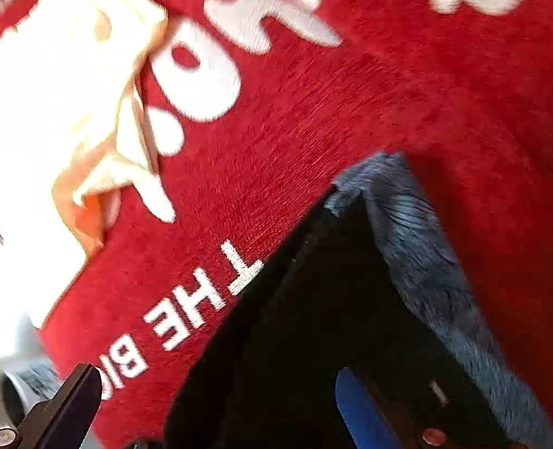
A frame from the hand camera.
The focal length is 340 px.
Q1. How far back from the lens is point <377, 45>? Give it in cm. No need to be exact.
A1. 19

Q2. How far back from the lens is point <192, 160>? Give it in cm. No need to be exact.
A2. 25

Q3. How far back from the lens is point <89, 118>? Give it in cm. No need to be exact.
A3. 27

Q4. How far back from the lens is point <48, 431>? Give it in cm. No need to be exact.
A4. 6

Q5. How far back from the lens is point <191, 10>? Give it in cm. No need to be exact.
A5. 28

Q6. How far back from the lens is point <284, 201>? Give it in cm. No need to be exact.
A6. 23

